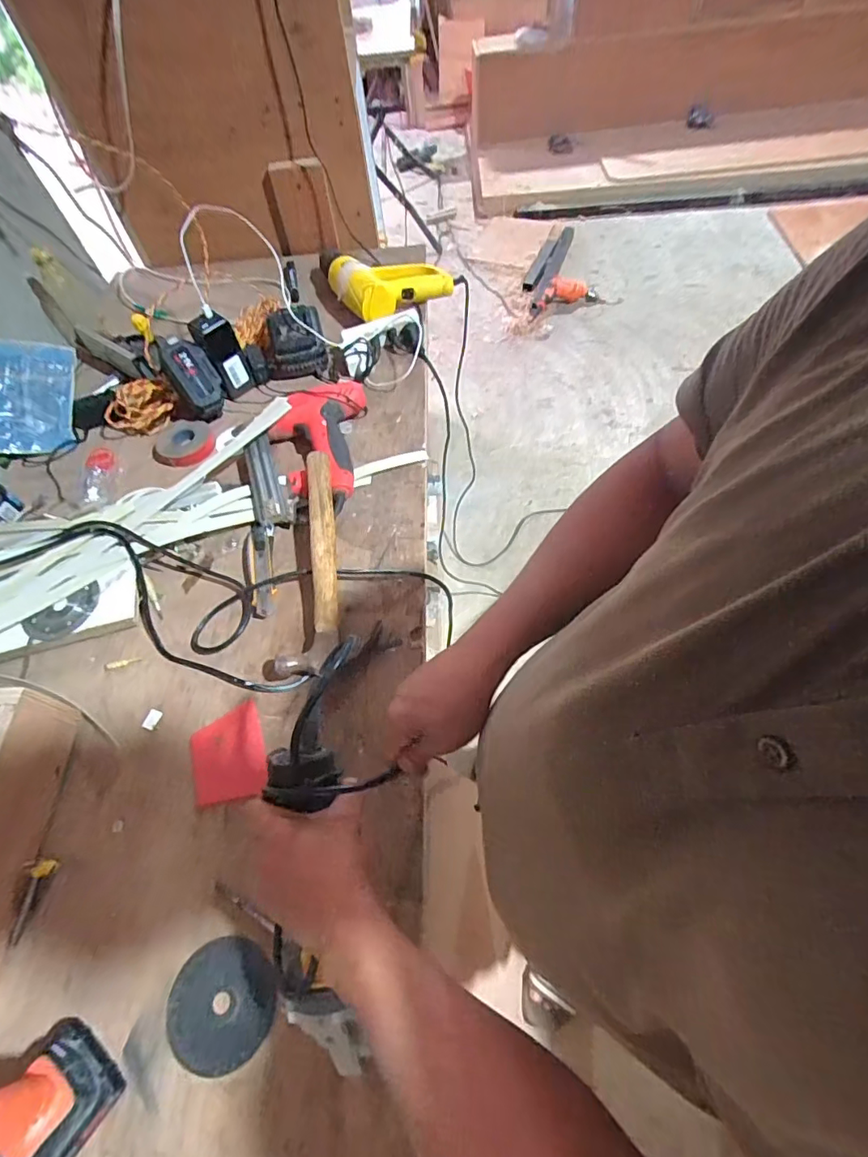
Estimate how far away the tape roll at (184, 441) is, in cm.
86.5
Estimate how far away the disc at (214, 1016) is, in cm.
48.5
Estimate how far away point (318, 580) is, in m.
0.66
